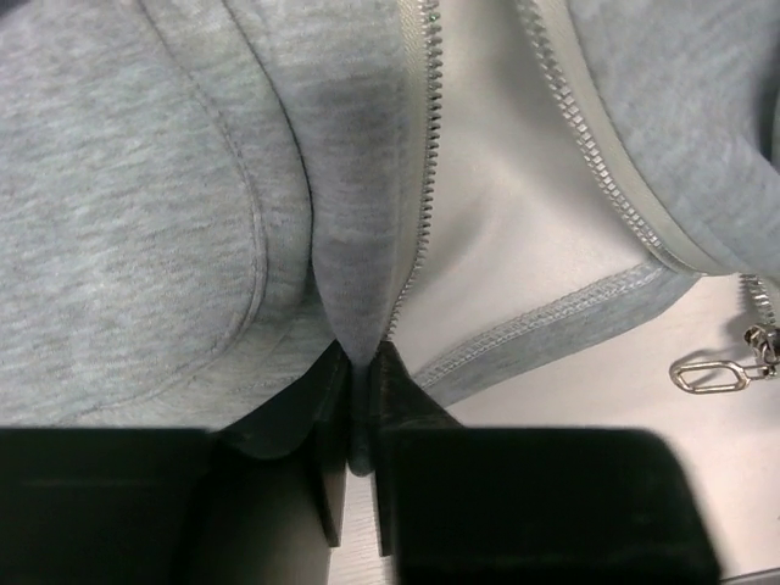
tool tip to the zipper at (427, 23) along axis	4 centimeters
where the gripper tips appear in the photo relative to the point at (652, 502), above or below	above
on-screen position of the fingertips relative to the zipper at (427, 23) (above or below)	below
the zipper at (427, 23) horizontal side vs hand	right
